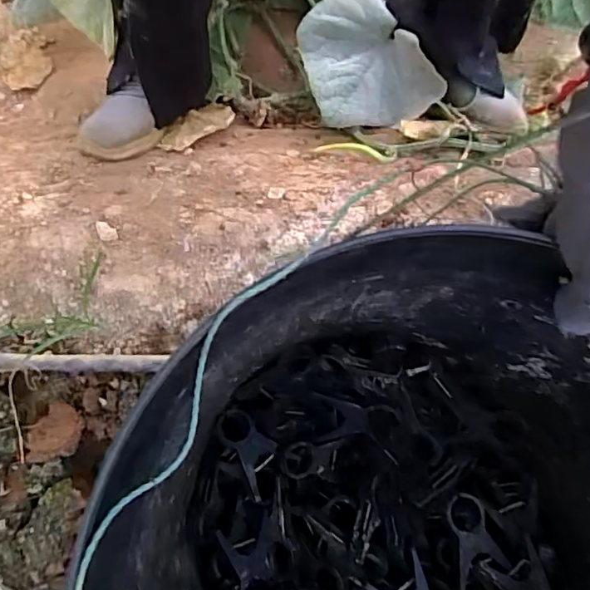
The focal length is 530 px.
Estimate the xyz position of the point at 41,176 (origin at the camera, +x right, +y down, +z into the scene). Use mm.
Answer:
(-315, -148, 651)

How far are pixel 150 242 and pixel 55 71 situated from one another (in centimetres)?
42.9

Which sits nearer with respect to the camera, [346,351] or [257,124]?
[346,351]

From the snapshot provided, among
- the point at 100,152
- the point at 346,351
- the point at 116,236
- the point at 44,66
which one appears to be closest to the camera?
the point at 346,351

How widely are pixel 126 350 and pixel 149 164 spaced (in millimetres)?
247

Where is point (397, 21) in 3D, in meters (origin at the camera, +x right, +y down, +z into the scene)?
(0.141, -0.379, 0.730)

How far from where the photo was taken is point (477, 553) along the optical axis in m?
0.380

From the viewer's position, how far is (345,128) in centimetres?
74.1

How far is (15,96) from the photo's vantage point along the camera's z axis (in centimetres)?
78.5

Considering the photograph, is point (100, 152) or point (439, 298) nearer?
point (439, 298)

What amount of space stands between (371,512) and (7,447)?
0.387 m

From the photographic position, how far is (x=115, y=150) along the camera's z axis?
0.669 meters

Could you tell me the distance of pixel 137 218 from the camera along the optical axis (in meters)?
0.589

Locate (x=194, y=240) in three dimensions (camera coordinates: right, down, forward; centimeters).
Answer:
(-10.9, -5.9, 57.1)

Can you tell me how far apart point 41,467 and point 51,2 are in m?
0.605

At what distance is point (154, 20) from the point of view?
1.820ft

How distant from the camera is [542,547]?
0.382 metres

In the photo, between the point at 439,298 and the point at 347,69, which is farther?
the point at 347,69

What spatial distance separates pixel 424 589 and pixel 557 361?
18.1 centimetres

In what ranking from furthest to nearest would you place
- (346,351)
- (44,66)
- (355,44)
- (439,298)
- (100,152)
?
(44,66), (355,44), (100,152), (346,351), (439,298)

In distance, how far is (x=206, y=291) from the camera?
57.1cm

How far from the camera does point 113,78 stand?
0.696 metres

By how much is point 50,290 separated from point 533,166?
56.9cm
